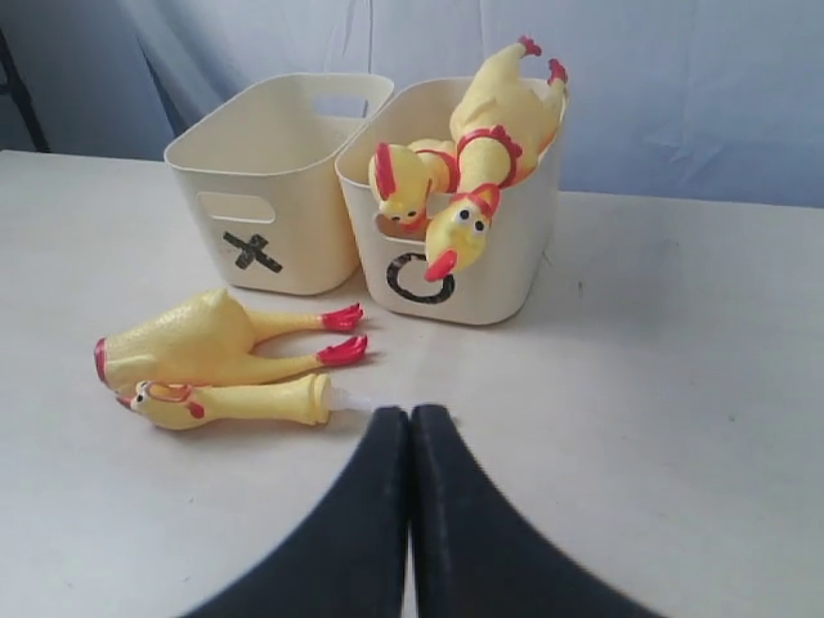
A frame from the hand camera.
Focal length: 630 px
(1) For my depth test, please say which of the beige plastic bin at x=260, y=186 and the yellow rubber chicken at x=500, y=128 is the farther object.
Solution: The beige plastic bin.
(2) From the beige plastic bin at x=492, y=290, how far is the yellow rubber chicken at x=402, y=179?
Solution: About 0.184 m.
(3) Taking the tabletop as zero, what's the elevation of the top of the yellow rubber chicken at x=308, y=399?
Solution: About 0.050 m.
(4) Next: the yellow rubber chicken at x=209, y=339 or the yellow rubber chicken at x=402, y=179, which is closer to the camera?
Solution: The yellow rubber chicken at x=402, y=179.
